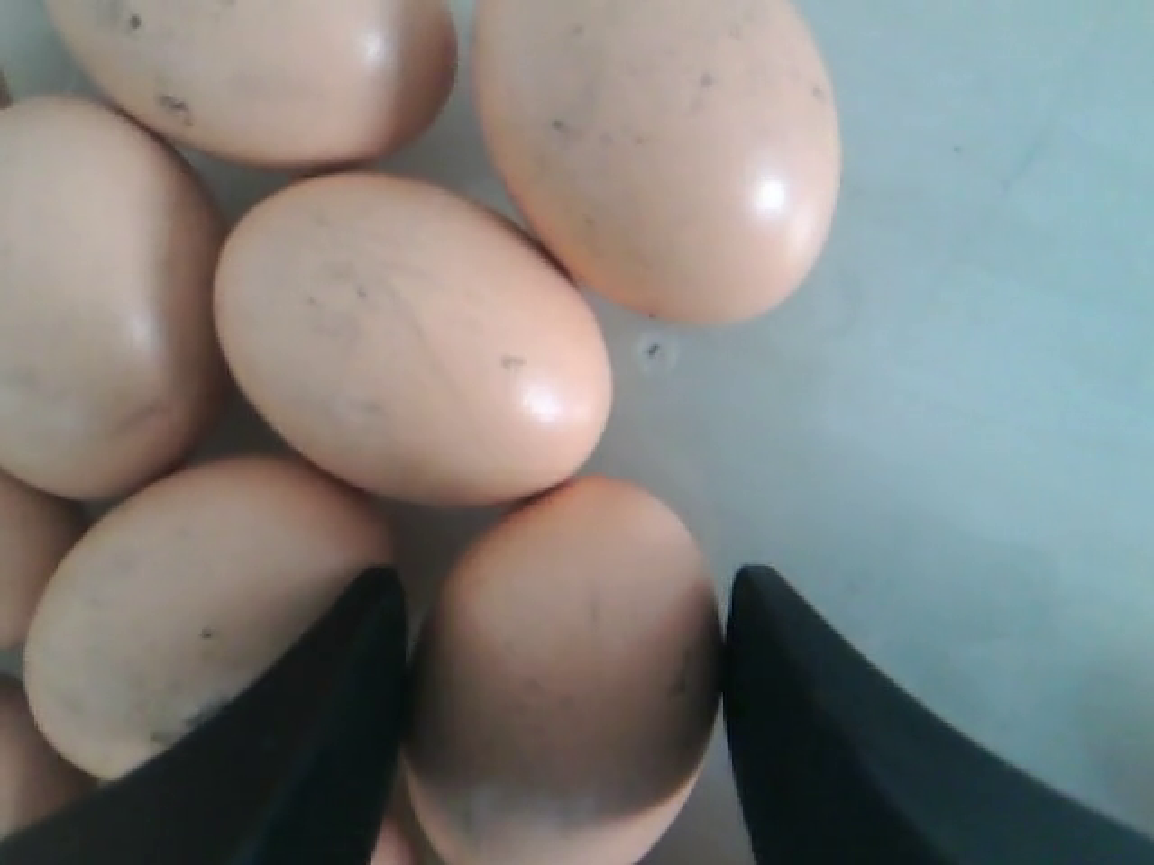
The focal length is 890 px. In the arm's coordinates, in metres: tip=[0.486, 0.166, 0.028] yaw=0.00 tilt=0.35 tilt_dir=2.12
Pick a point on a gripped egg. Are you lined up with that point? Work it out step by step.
Gripped egg: at (568, 683)
Going straight down, the gripper lands at: (569, 631)
Error right in the picture ≈ 0.003 m
Error up in the picture ≈ 0.002 m
Picture right, in the arm's axes = (cos(yaw), sin(yaw)) = (cos(0.00), sin(0.00)) = (1.000, 0.000)
Picture up, in the arm's axes = (-sin(yaw), cos(yaw)) = (0.000, 1.000)
Move = error right * picture right + error up * picture up = 0.003 * (1.000, 0.000) + 0.002 * (0.000, 1.000) = (0.003, 0.002) m
New position = tip + move = (0.486, 0.166) + (0.003, 0.002) = (0.489, 0.168) m
Length of the move = sqrt(0.003^2 + 0.002^2) = 0.004 m
Lined up (within 0.02 m)? 0.004 < 0.02, so yes
